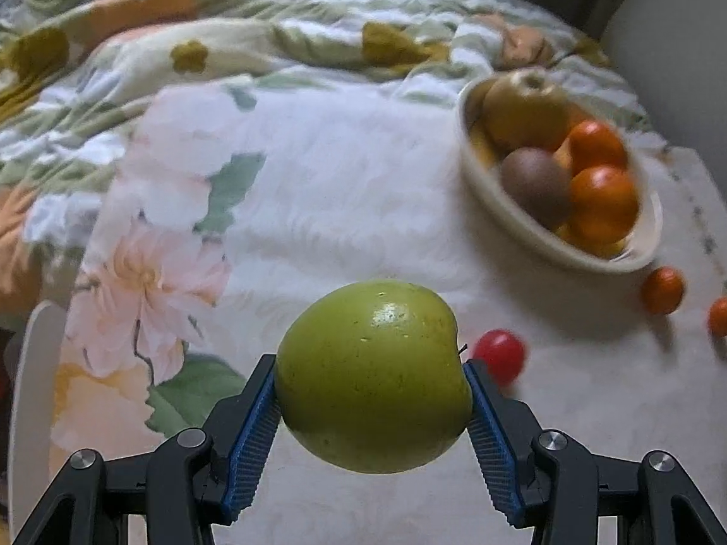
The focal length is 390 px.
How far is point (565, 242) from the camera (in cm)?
26.1
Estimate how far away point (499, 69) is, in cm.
72.9
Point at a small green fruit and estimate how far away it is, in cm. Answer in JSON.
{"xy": [371, 384], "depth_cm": 8.2}
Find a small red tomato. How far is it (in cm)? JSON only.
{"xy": [504, 353], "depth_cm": 19.0}
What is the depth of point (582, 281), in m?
0.253
